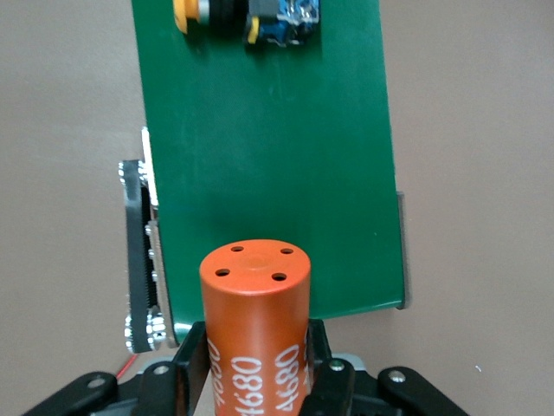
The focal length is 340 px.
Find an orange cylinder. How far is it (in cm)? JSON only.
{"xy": [254, 279], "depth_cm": 12.5}
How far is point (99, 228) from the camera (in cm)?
25.9
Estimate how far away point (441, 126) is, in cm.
29.5
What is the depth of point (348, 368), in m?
0.11
